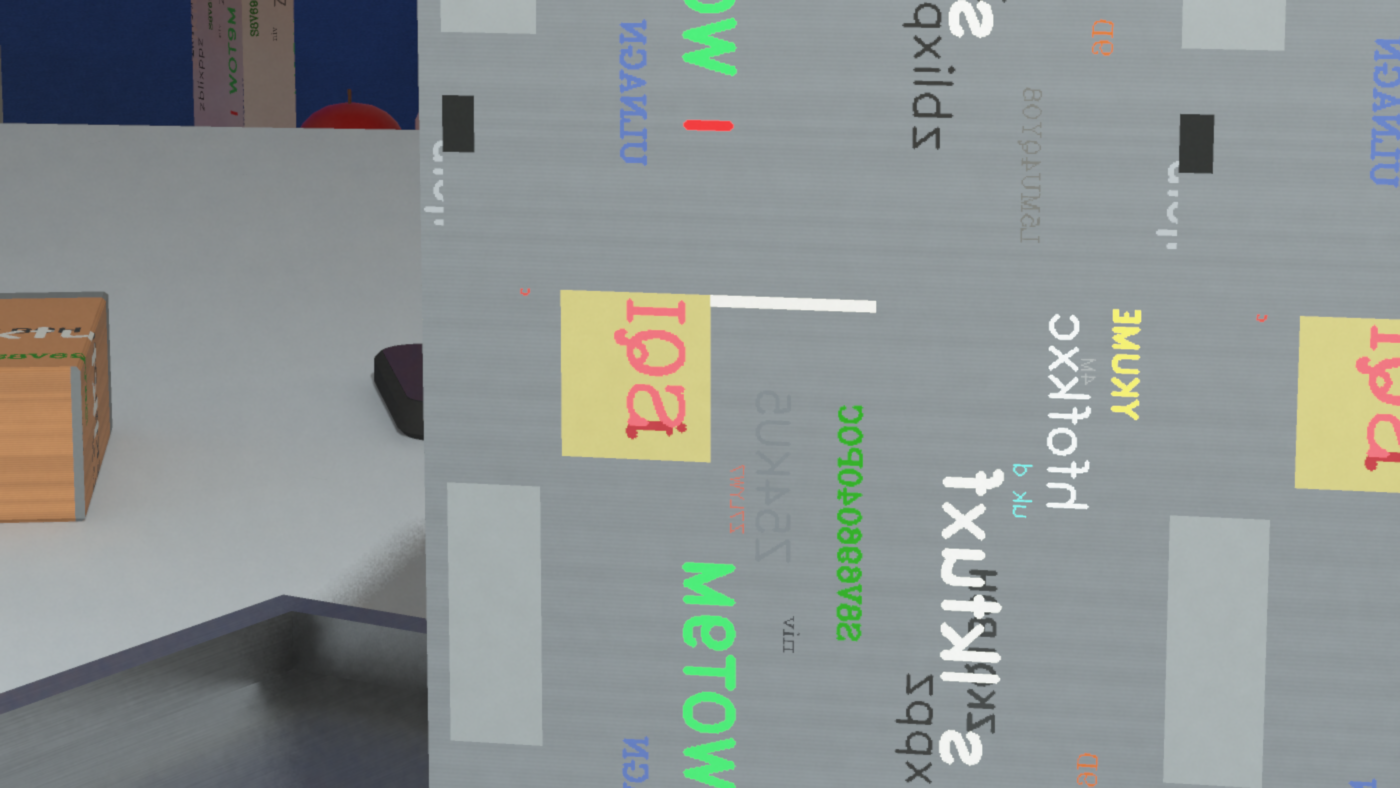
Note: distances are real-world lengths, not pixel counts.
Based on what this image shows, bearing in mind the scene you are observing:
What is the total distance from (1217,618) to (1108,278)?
0.110 feet

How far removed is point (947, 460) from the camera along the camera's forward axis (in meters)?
0.359

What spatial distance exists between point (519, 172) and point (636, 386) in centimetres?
2.3

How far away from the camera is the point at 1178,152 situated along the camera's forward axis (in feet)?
1.145

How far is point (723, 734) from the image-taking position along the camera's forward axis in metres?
0.369

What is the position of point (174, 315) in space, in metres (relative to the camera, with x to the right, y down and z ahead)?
(-0.128, -0.019, 0.937)

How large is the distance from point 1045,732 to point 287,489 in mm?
408

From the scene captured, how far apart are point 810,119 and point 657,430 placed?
3.3 centimetres

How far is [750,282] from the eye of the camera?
0.359m

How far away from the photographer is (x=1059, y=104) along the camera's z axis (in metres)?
0.350

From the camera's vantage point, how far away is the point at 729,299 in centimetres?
36.0

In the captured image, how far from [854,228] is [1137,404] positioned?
1.21 inches

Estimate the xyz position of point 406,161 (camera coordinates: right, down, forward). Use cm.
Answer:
(-9.1, -7.2, 119.3)

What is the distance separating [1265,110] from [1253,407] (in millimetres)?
27

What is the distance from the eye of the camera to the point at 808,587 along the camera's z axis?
0.364m

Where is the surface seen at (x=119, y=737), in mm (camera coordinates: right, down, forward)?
(-87, 52, 579)

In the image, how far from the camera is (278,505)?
74.1 centimetres

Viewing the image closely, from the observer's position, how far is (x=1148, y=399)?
1.162 feet
